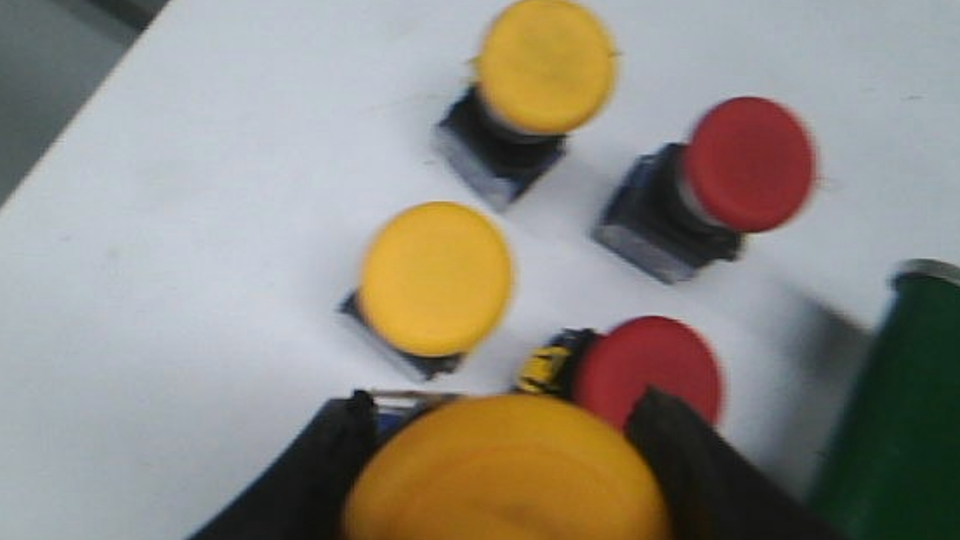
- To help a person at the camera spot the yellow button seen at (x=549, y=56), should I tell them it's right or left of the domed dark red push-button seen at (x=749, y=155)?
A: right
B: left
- B
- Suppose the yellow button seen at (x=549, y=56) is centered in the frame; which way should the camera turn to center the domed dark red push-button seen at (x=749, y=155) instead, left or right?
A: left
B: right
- B
